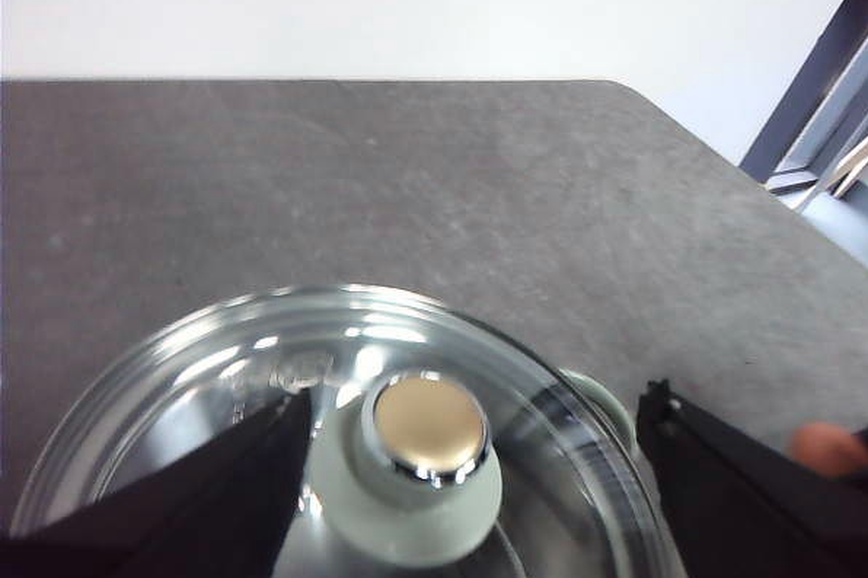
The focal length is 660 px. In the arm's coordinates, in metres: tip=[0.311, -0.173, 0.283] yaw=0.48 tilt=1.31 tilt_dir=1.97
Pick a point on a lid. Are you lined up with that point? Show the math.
Lid: pixel (219, 390)
Where the gripper would land if it went straight down: below the picture
Gap right in the picture ~ -0.077 m
Gap up in the picture ~ 0.119 m
Picture right, in the arm's axes = (cos(yaw), sin(yaw)) = (cos(0.48), sin(0.48)) = (0.887, 0.462)
Picture up, in the arm's axes = (-sin(yaw), cos(yaw)) = (-0.462, 0.887)
Move = gap right * picture right + gap up * picture up = -0.077 * (0.887, 0.462) + 0.119 * (-0.462, 0.887) = (-0.123, 0.070) m
Goal = tip + move = (0.311, -0.173) + (-0.123, 0.070) = (0.188, -0.103) m
Distance to move = sqrt((-0.123)**2 + 0.070**2) = 0.142 m
Lined up (within 0.02 m)? 0.142 >= 0.02, so no
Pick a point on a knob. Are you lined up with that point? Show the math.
Knob: pixel (428, 428)
Where the gripper would land if it went straight down: below the picture
Gap right in the picture ~ 0.006 m
Gap up in the picture ~ 0.058 m
Picture right, in the arm's axes = (cos(yaw), sin(yaw)) = (cos(0.48), sin(0.48)) = (0.887, 0.462)
Picture up, in the arm's axes = (-sin(yaw), cos(yaw)) = (-0.462, 0.887)
Move = gap right * picture right + gap up * picture up = 0.006 * (0.887, 0.462) + 0.058 * (-0.462, 0.887) = (-0.021, 0.054) m
Goal = tip + move = (0.311, -0.173) + (-0.021, 0.054) = (0.290, -0.119) m
Distance to move = sqrt((-0.021)**2 + 0.054**2) = 0.058 m
Lined up (within 0.02 m)? 0.058 >= 0.02, so no
